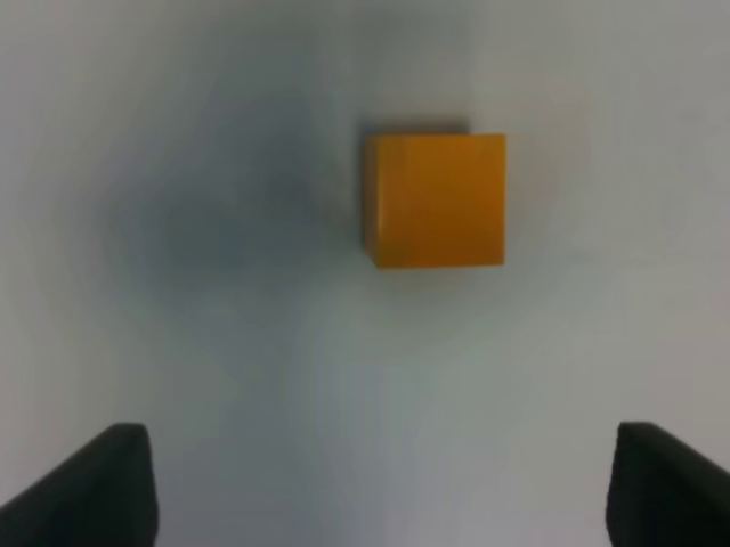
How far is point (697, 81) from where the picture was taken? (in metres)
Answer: 0.269 metres
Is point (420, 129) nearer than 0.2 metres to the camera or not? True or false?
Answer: False
